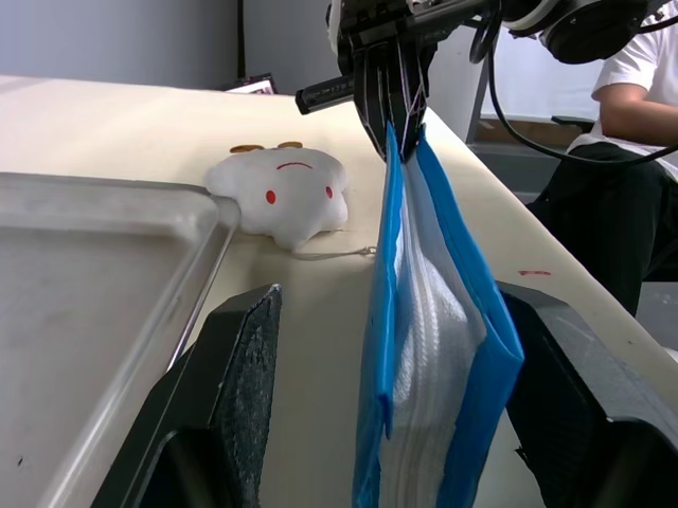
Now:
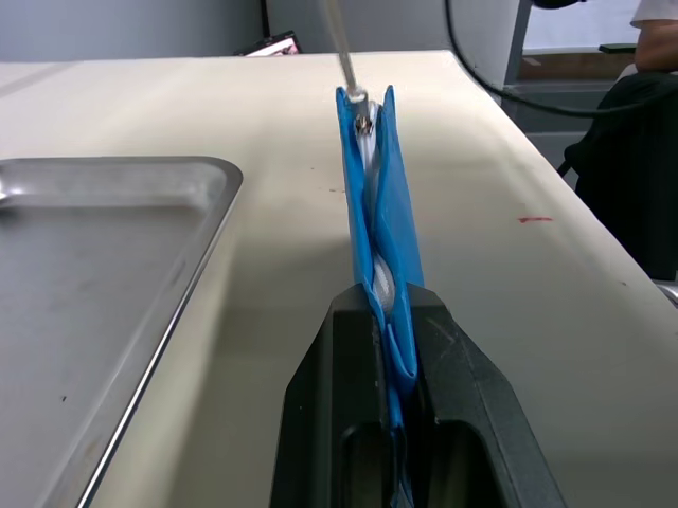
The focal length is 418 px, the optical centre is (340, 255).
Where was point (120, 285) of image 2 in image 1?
[96, 319]
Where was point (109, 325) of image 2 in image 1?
[83, 366]
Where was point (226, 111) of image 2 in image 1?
[210, 143]
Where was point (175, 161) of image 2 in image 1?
[163, 188]
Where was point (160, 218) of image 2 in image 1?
[142, 247]
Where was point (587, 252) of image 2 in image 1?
[589, 308]
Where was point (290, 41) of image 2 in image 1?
[267, 83]
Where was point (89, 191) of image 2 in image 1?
[60, 212]
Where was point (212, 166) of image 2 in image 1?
[203, 196]
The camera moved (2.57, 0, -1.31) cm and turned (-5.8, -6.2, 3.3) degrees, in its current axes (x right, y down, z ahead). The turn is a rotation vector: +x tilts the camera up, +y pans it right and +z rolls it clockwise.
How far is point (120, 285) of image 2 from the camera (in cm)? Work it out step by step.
Same point in image 1: (96, 319)
Lens distortion: small
Corrected for the turn = (96, 319) rotated by (5.8, 6.2, -3.3) degrees = (158, 286)
Disparity in x = 158 - 120 = 38 px
Pixels from centre = 158 - 340 = -182 px
Depth = (focal length * move right - pixels from centre * move ahead) / disparity = (418 * 2.57 - (-182) * (-1.31)) / 38 = (1074.26 - 238.42) / 38 = 835.84 / 38 = 22.0 cm
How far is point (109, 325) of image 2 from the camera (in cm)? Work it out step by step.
Same point in image 1: (83, 366)
Lens distortion: small
Corrected for the turn = (83, 366) rotated by (5.8, 6.2, -3.3) degrees = (151, 329)
Disparity in x = 151 - 109 = 42 px
Pixels from centre = 151 - 340 = -189 px
Depth = (focal length * move right - pixels from centre * move ahead) / disparity = (418 * 2.57 - (-189) * (-1.31)) / 42 = (1074.26 - 247.59) / 42 = 826.67 / 42 = 19.7 cm
